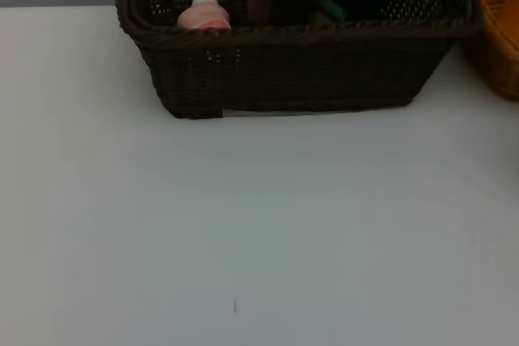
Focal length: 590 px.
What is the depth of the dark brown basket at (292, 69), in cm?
50.5
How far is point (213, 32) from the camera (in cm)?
47.1
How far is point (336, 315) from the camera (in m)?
0.44
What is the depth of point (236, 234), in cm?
48.4
